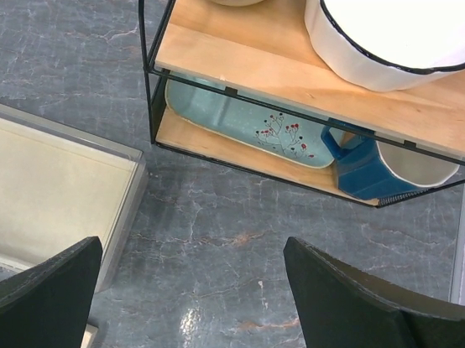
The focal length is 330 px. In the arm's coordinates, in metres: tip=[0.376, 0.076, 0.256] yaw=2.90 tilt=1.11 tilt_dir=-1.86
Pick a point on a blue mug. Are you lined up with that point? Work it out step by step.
Blue mug: pixel (357, 160)
Where the gripper would land if it went straight down: (177, 265)
Offset right in the picture ~ 0.180 m
Offset up in the picture ~ 0.099 m
Picture right, in the arm's axes = (cos(yaw), sin(yaw)) = (cos(2.90), sin(2.90)) = (-0.971, 0.239)
Picture up, in the arm's axes = (-sin(yaw), cos(yaw)) = (-0.239, -0.971)
Move = offset right * picture right + offset up * picture up = 0.180 * (-0.971, 0.239) + 0.099 * (-0.239, -0.971) = (-0.198, -0.053) m
Goal = tip + move = (0.376, 0.076) + (-0.198, -0.053) = (0.178, 0.023) m
Distance to move = sqrt((-0.198)**2 + (-0.053)**2) = 0.205 m
Lined up (within 0.02 m)? 0.205 >= 0.02, so no
